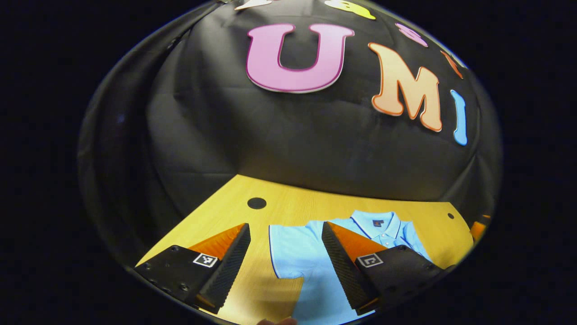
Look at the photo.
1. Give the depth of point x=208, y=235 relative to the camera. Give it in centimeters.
22.9 cm.
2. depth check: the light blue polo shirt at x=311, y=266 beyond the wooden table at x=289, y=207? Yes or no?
No.
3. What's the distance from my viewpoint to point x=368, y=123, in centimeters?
33.5 cm.
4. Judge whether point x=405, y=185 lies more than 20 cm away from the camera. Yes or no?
Yes.
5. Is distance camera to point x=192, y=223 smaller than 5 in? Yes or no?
No.
